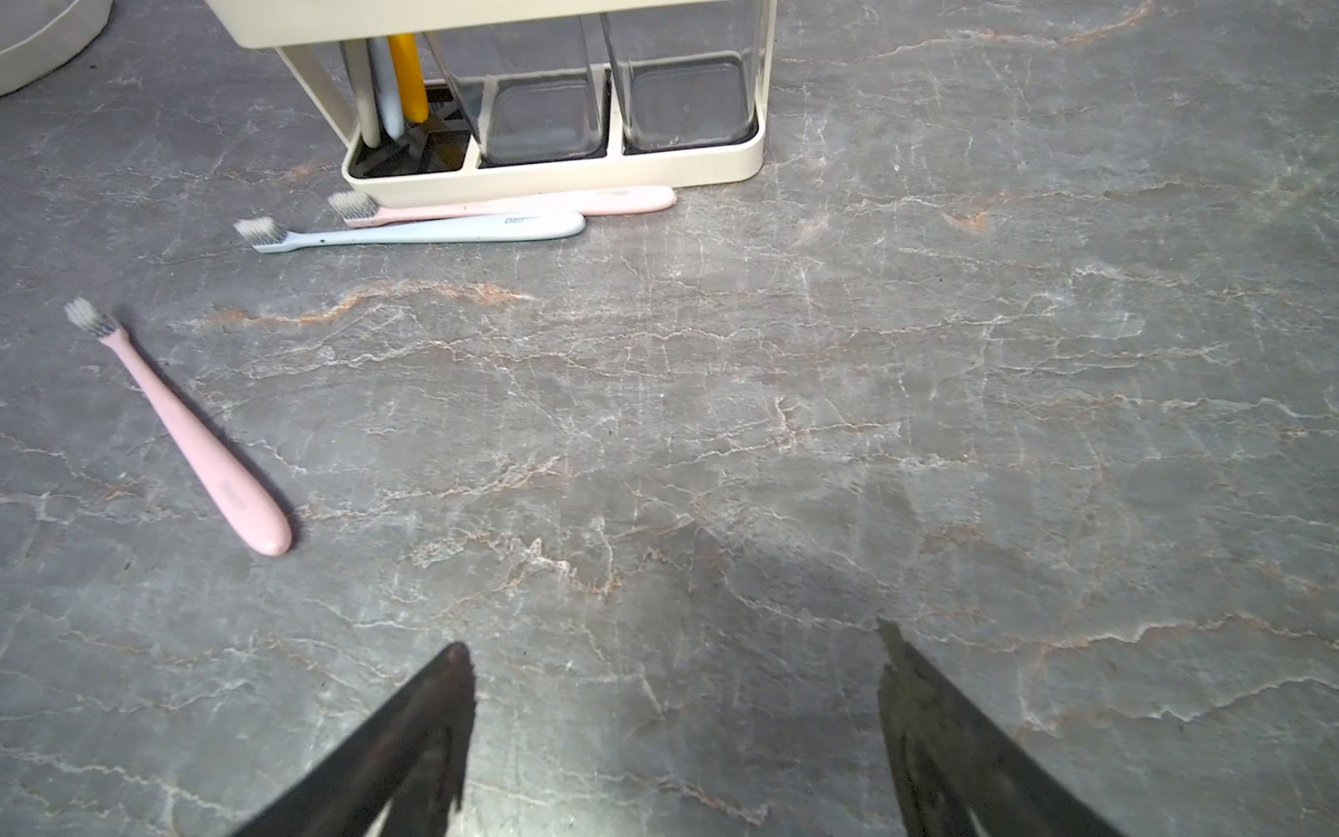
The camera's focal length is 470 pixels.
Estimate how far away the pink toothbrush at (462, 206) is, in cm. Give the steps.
Actual size ≈ 18.3 cm
Opposite edges: (334, 209), (673, 203)
Apparent size = √((673 − 334)² + (209 − 203)²) = 339 px
Distance = focal length × actual size / apparent size = 470 × 18.3 / 339 = 25.4 cm
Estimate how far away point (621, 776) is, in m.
0.151
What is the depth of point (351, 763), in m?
0.064
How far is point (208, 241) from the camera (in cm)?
26.8
